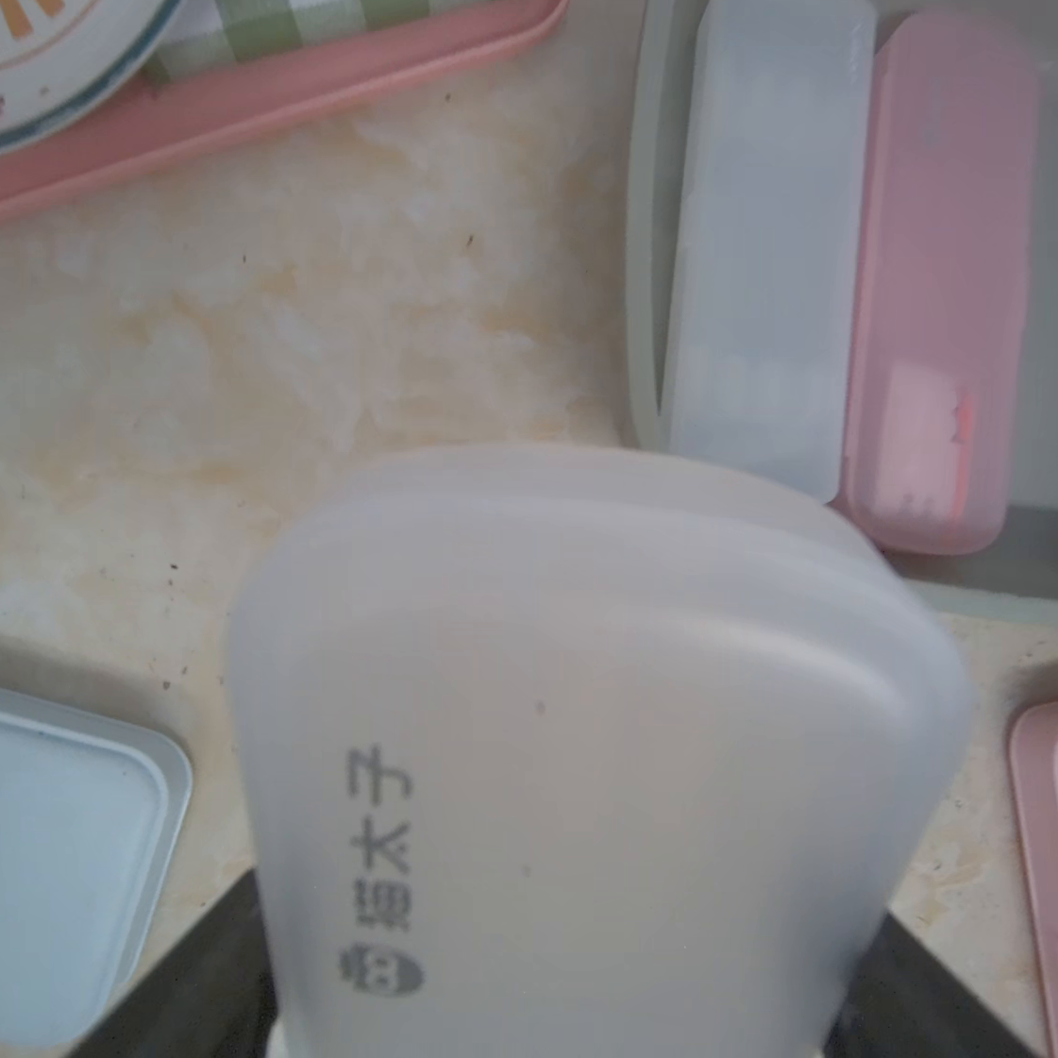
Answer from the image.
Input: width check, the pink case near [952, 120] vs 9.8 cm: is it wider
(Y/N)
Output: N
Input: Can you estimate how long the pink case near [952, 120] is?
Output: 21.9 cm
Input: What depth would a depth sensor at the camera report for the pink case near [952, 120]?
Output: 27.8 cm
